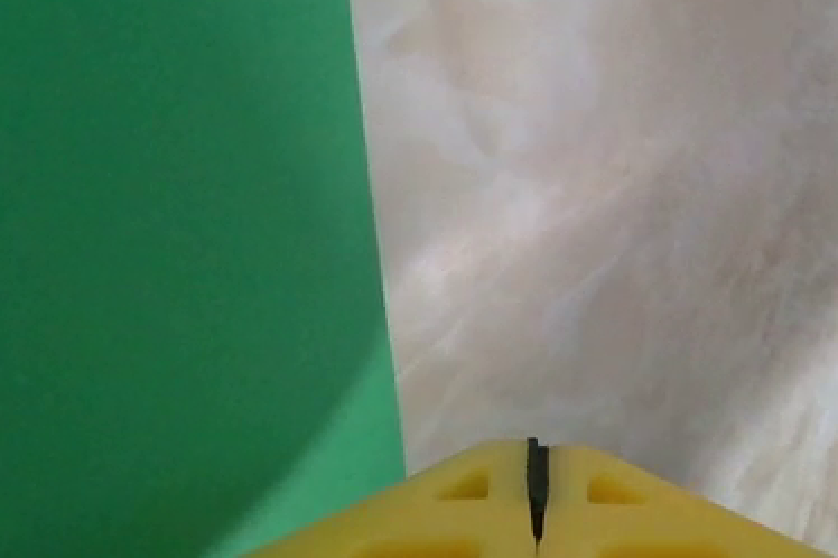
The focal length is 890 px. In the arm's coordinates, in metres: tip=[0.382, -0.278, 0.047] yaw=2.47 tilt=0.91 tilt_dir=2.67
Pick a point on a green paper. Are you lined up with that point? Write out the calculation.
Green paper: pixel (110, 364)
Going straight down, the gripper lands at: (371, 406)
Gap right in the image: about -0.031 m
Gap up in the image: about 0.020 m
Image right, in the arm's axes = (cos(yaw), sin(yaw)) = (cos(2.47), sin(2.47)) = (-0.783, 0.622)
Image up, in the arm's axes = (-sin(yaw), cos(yaw)) = (-0.622, -0.783)
Move = gap right * image right + gap up * image up = -0.031 * (-0.783, 0.622) + 0.020 * (-0.622, -0.783) = (0.012, -0.035) m
Target = tip + move = (0.382, -0.278) + (0.012, -0.035) = (0.394, -0.313) m
Distance to move = sqrt(0.012^2 + (-0.035)^2) = 0.037 m
Lined up (within 0.02 m)? 0.037 >= 0.02, so no
